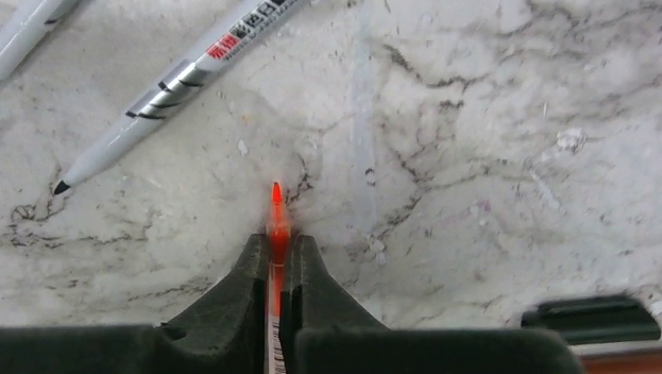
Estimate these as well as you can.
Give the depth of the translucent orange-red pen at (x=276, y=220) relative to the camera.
Looks like 0.148m.
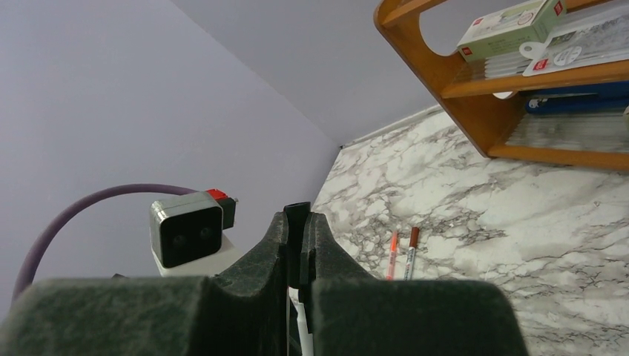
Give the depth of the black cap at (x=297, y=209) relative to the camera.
Looks like 0.139m.
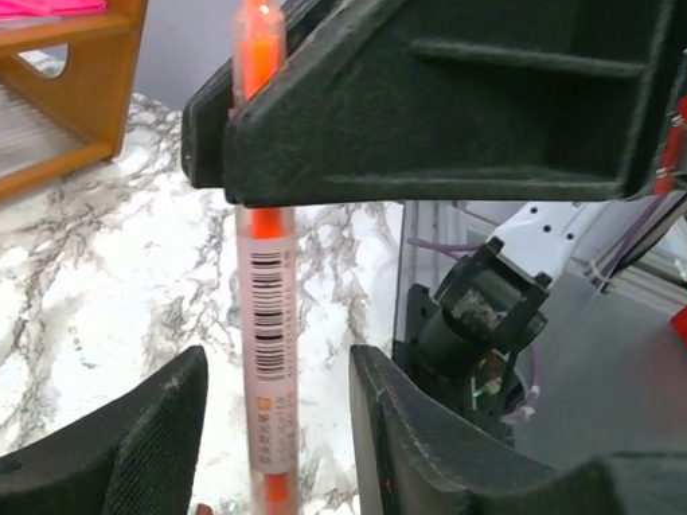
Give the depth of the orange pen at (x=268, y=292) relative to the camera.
Looks like 0.095m.
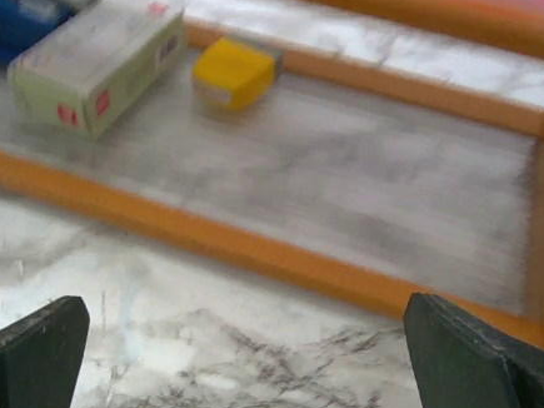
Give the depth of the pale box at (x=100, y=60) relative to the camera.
Looks like 0.317m.
